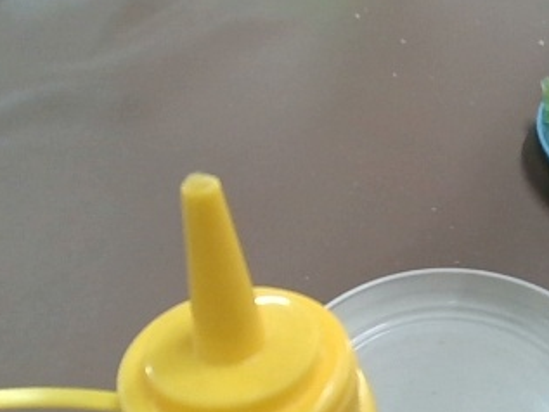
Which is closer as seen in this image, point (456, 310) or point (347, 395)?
point (347, 395)

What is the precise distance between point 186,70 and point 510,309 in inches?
16.57

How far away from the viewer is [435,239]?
1.484 feet

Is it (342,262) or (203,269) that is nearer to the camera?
(203,269)

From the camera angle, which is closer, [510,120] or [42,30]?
[510,120]

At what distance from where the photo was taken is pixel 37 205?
552 millimetres

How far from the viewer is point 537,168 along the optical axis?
0.49 meters

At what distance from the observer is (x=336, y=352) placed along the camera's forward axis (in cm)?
10.7

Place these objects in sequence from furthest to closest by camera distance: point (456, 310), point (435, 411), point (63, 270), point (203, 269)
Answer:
1. point (63, 270)
2. point (456, 310)
3. point (435, 411)
4. point (203, 269)

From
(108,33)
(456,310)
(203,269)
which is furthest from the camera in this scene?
(108,33)

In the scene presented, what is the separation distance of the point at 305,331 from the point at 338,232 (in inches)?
14.53

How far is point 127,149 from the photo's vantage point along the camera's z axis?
0.59 metres

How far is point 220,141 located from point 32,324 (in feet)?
0.71

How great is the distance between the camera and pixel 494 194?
1.565 feet

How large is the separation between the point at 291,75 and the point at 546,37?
0.24 metres

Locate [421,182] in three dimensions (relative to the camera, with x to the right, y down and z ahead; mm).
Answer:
(111, -17, 500)

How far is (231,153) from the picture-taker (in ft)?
1.85

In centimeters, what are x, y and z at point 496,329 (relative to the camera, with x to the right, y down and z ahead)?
(12.8, 7.2, 37.5)

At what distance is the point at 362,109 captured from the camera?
0.58m

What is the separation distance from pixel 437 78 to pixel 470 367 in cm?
31.3

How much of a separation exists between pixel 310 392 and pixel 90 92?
61.7 cm

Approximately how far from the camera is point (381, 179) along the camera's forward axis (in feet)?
1.67

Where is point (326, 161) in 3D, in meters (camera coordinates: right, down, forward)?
(0.042, -0.034, 0.536)
